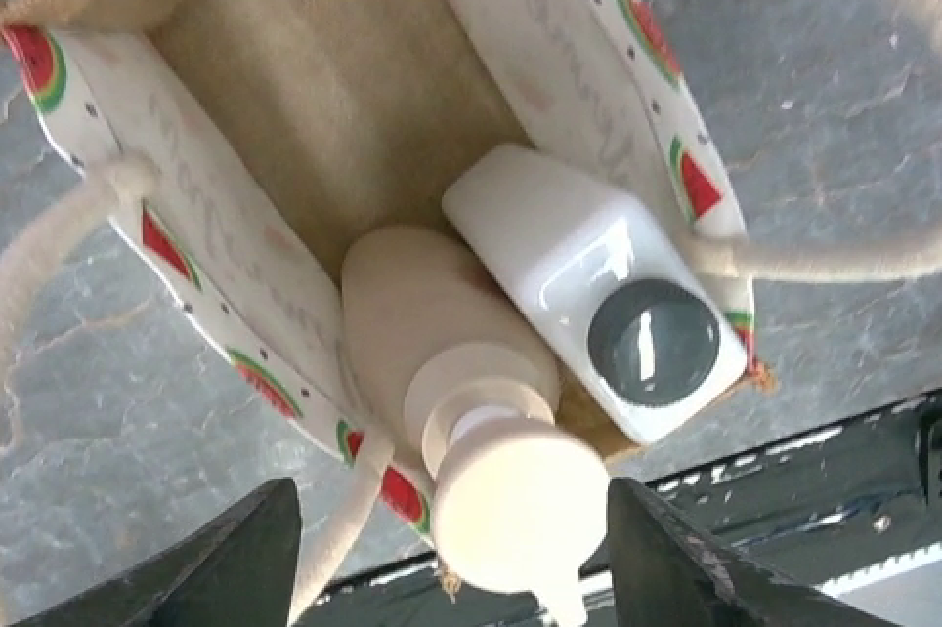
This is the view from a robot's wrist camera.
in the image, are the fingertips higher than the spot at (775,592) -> yes
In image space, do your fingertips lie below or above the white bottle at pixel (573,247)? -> below
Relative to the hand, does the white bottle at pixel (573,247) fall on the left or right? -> right
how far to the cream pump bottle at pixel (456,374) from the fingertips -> 8.7 cm
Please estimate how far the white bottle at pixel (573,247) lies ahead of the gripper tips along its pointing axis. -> 8.6 cm
